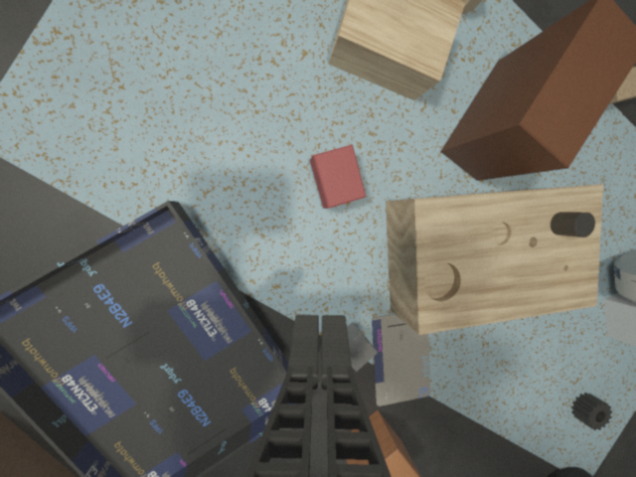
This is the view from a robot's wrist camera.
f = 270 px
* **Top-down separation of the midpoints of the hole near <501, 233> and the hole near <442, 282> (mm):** 56 mm
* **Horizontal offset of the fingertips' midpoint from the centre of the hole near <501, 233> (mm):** 147 mm
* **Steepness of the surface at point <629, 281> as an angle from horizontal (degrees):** 71°
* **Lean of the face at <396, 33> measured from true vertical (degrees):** 90°
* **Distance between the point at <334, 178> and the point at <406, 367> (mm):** 186 mm
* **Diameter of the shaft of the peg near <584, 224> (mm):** 18 mm
